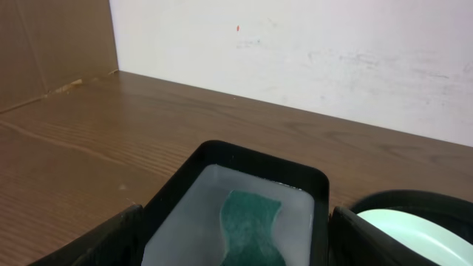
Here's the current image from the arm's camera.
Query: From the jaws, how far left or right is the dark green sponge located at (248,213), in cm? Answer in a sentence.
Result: The left/right displacement of the dark green sponge located at (248,213) relative to the tool tip is 1.3 centimeters right.
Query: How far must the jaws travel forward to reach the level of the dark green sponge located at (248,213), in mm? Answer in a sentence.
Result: The axial distance from the jaws to the dark green sponge located at (248,213) is 133 millimeters.
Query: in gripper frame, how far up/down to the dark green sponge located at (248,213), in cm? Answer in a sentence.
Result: For the arm to point straight at the dark green sponge located at (248,213), its up/down shift in the end effector's frame is 12.8 centimeters down.
